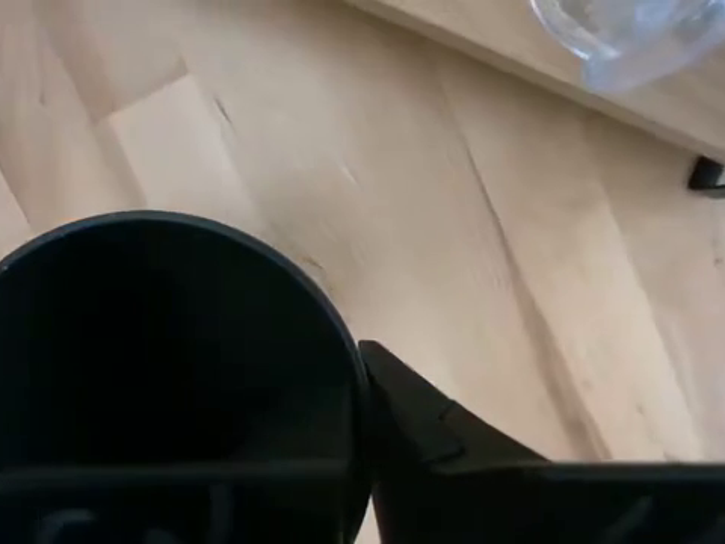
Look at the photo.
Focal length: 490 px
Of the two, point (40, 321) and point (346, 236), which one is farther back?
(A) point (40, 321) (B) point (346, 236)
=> B
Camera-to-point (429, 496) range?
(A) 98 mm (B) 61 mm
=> B
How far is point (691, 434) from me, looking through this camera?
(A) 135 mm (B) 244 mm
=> B
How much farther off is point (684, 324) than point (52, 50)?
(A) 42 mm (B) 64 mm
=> A
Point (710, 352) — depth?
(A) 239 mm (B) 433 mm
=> A
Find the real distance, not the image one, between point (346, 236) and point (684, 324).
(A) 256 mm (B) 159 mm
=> B
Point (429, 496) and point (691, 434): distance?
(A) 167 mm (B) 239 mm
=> B
